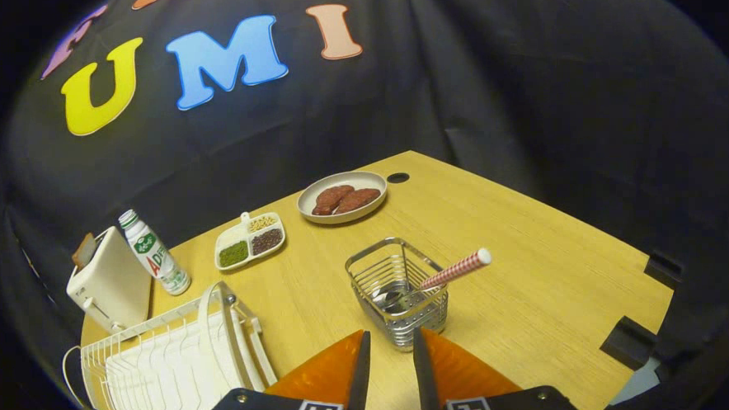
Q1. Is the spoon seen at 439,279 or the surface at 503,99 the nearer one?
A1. the spoon seen at 439,279

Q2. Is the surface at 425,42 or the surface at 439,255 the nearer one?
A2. the surface at 439,255

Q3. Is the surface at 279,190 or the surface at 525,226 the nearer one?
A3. the surface at 525,226

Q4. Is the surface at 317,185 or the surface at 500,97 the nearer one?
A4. the surface at 317,185

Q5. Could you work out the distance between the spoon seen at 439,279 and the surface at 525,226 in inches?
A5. 9.2 inches

